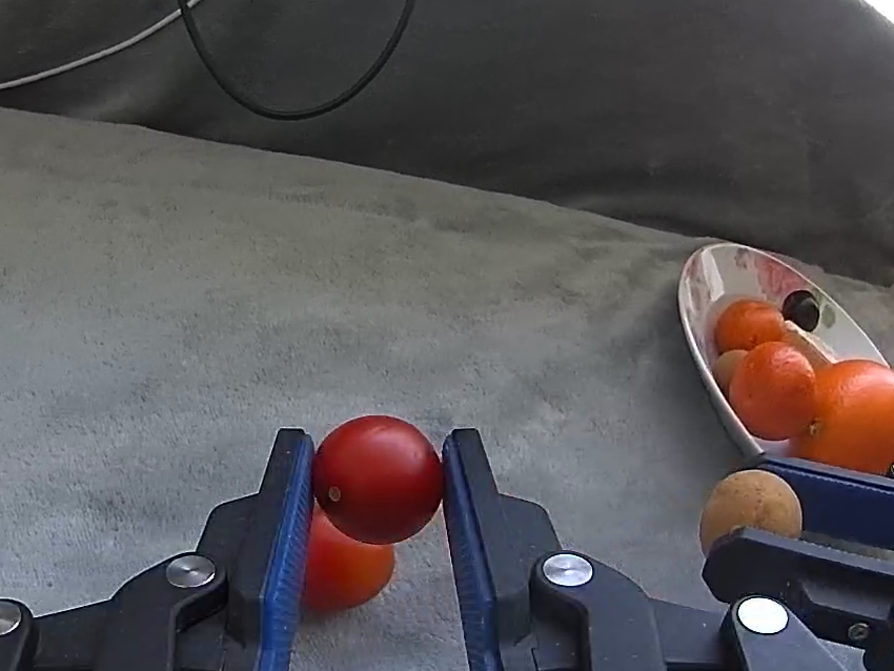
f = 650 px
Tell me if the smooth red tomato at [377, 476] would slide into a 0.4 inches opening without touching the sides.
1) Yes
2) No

2)

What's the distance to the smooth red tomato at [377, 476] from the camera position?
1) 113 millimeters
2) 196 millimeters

1)

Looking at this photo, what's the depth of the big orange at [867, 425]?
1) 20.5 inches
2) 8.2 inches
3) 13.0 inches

2)

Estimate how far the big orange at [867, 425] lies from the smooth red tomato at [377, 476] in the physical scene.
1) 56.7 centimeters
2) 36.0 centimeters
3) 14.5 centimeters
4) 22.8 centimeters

4)

